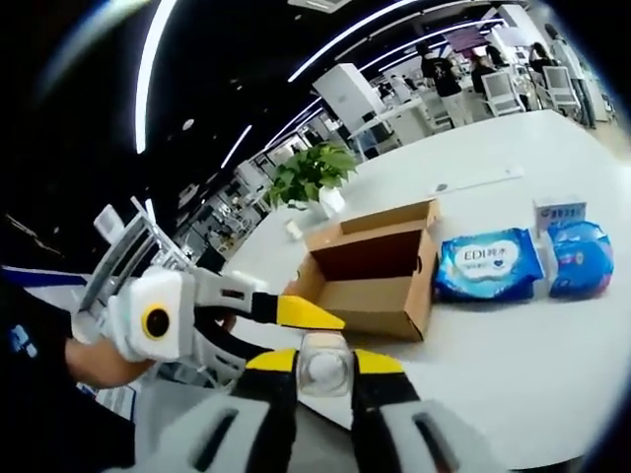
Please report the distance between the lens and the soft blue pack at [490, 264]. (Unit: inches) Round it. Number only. 9
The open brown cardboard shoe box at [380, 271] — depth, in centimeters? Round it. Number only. 42
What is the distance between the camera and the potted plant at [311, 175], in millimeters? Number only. 716
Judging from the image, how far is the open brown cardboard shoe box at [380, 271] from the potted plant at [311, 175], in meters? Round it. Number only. 0.47
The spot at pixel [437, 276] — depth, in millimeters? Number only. 279
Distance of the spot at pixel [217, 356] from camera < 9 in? yes
